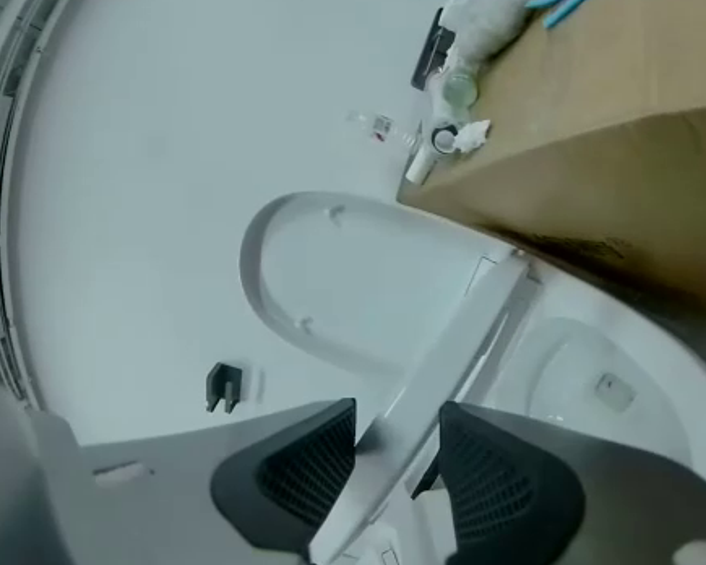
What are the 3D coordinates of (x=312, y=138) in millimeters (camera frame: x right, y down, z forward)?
(-129, -412, 663)

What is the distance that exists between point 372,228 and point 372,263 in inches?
2.87

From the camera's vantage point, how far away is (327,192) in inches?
17.74

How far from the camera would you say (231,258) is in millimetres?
758

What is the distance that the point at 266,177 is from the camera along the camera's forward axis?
0.694 m

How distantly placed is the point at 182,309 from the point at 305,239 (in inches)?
23.67

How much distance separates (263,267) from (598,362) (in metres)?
0.758

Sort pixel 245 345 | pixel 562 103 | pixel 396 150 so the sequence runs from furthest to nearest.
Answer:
pixel 245 345 > pixel 396 150 > pixel 562 103

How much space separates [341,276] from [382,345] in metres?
0.180

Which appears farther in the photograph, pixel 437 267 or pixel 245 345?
pixel 245 345

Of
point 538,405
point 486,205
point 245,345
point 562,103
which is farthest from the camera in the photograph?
point 245,345

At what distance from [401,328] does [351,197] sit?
29.6 centimetres

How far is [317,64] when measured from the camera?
1.964 feet

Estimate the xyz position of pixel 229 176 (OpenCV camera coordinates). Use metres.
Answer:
(-0.378, -0.313, 0.692)

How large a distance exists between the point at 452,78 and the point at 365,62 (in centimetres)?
43.4

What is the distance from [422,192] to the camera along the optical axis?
0.460 meters

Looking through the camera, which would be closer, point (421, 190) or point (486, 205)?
point (486, 205)

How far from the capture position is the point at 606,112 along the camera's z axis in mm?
82

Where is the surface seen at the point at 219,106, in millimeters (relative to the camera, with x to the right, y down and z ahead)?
(-425, -525, 634)

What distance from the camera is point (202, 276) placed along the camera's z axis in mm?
772

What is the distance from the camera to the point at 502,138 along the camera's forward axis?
20.9cm

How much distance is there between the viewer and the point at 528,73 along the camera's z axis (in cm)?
18.7

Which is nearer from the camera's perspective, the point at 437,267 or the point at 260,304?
the point at 437,267
